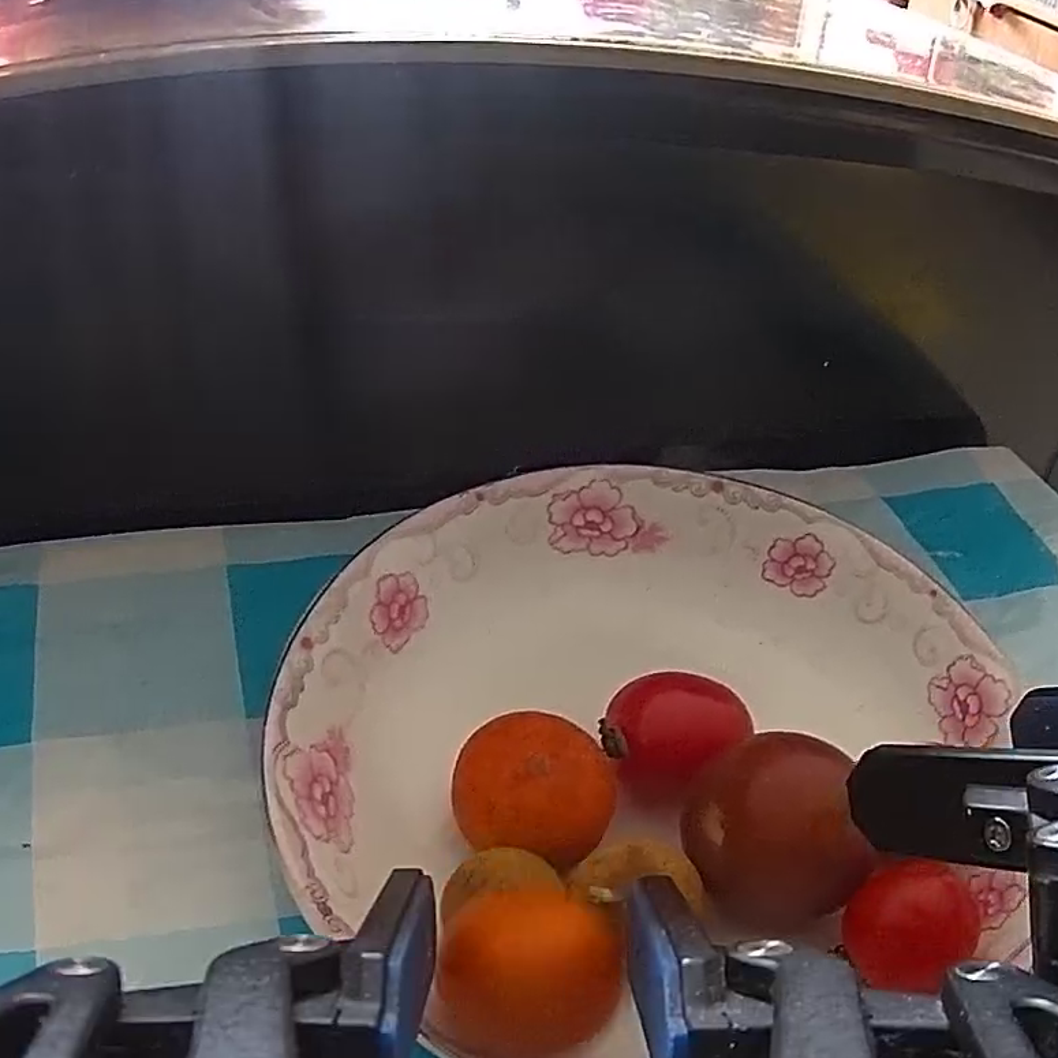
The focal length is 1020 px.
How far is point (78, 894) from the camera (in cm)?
20.9
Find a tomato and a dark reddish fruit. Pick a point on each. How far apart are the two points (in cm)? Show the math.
Tomato: at (912, 922), depth ≈ 18.6 cm
Dark reddish fruit: at (767, 830), depth ≈ 19.2 cm
Difference in the image plane ≈ 3.4 cm
Depth difference = 19.2 − 18.6 = 0.6 cm
Total distance = √(difference in the image plane² + depth difference²) = √(3.4² + 0.6²) = 3.5 cm
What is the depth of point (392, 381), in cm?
27.6
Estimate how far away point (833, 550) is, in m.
0.268
